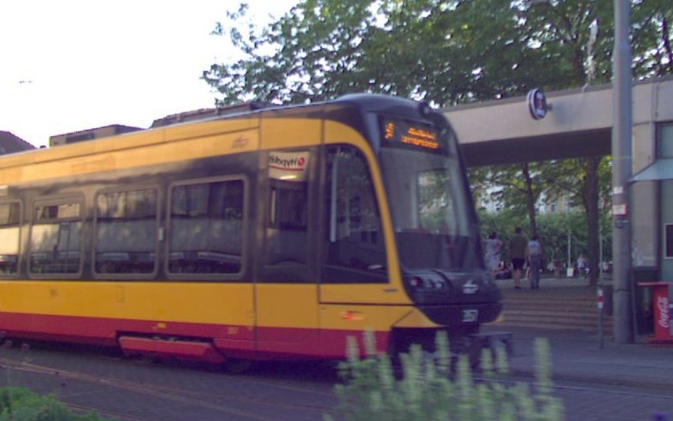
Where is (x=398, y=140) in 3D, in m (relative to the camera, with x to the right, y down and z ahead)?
(0.66, -0.73, 9.39)

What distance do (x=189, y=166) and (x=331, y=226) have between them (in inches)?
101

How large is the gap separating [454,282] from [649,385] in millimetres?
2604

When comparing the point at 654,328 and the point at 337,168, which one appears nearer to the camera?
the point at 337,168

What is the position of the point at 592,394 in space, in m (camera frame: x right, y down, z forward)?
(2.71, 1.91, 9.12)

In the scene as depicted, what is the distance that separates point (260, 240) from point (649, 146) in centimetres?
856

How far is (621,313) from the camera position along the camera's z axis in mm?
16185

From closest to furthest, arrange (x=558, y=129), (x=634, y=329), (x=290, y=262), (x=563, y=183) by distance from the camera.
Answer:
(x=290, y=262) < (x=634, y=329) < (x=558, y=129) < (x=563, y=183)

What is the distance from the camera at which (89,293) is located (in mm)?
12419

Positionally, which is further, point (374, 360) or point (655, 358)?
point (655, 358)

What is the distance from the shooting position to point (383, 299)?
9.30 meters

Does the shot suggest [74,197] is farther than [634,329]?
No

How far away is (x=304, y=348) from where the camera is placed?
32.1ft

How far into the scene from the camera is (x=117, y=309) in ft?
39.4

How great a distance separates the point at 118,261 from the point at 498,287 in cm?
561

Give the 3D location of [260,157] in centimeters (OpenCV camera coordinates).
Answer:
(-94, -63, 1047)

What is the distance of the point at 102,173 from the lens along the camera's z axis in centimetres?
1234

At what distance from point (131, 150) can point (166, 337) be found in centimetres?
263

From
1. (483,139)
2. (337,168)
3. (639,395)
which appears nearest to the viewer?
(639,395)

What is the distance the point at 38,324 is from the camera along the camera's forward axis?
524 inches

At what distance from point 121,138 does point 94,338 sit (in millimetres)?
2875

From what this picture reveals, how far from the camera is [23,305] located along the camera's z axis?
13.6 m

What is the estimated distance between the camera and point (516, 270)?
33.6 feet
